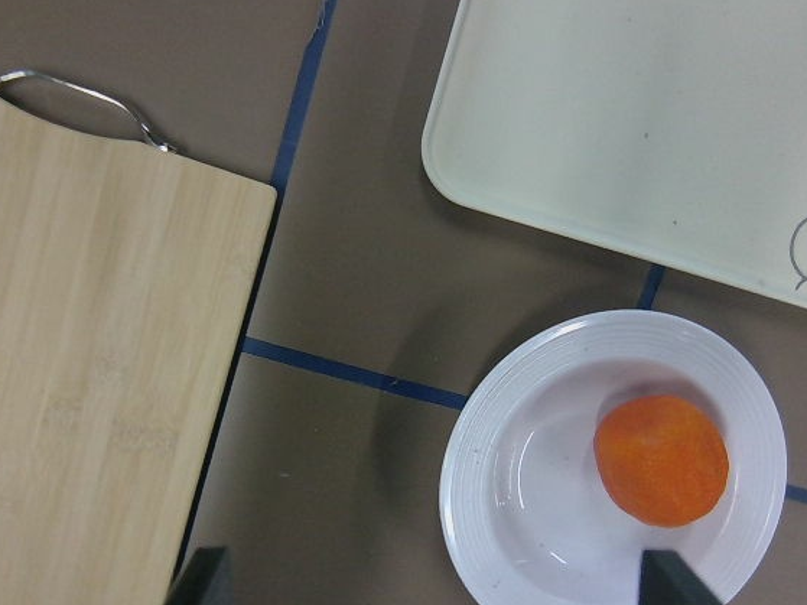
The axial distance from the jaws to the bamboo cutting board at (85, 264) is 0.229 meters.
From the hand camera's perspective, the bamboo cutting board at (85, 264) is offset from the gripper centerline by 0.070 meters up.
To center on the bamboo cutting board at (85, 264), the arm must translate left.
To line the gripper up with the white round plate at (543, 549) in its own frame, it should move 0.095 meters right and 0.115 meters down.
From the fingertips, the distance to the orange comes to 0.270 meters.
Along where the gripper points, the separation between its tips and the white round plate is 0.267 meters.
